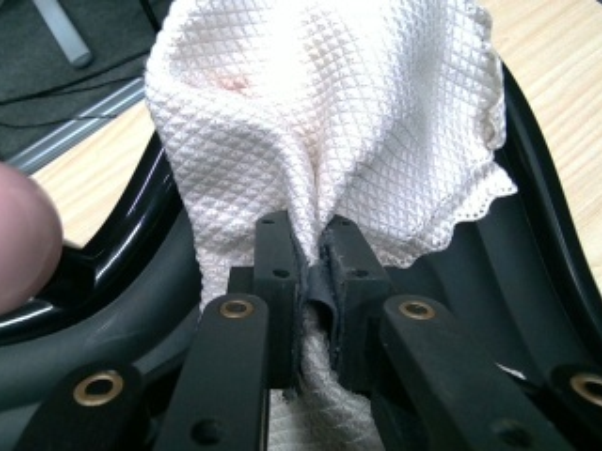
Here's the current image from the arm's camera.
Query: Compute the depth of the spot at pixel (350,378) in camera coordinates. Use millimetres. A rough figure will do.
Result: 84 millimeters
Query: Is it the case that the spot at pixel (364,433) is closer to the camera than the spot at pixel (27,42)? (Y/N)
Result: Y
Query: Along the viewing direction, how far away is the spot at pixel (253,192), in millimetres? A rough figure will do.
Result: 115 millimeters
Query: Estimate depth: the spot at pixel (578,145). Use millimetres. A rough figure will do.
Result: 347 millimeters
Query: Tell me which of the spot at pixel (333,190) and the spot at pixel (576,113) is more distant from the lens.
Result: The spot at pixel (576,113)
